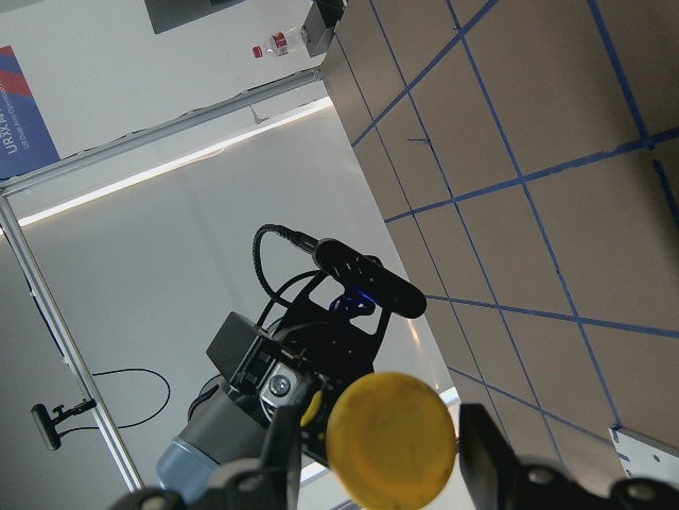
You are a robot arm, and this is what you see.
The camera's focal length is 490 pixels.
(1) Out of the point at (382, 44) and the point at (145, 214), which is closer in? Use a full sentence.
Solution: From the camera's viewpoint, the closer of the point at (382, 44) and the point at (145, 214) is the point at (382, 44).
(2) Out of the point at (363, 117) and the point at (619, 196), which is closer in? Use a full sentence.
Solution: From the camera's viewpoint, the closer of the point at (363, 117) and the point at (619, 196) is the point at (619, 196).
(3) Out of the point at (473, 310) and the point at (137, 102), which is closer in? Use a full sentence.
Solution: From the camera's viewpoint, the closer of the point at (473, 310) and the point at (137, 102) is the point at (473, 310).
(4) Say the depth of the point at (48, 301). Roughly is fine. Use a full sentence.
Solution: The range from the camera to the point at (48, 301) is 1.3m.
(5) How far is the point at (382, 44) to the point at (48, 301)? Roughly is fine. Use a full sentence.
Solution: The Euclidean distance from the point at (382, 44) to the point at (48, 301) measures 1.0m.
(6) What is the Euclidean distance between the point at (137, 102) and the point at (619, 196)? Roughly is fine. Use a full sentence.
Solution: The real-world distance between the point at (137, 102) and the point at (619, 196) is approximately 2.2m.
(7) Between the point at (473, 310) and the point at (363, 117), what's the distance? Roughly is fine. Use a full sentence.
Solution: Taking depth into account, the point at (473, 310) and the point at (363, 117) are 0.6m apart.
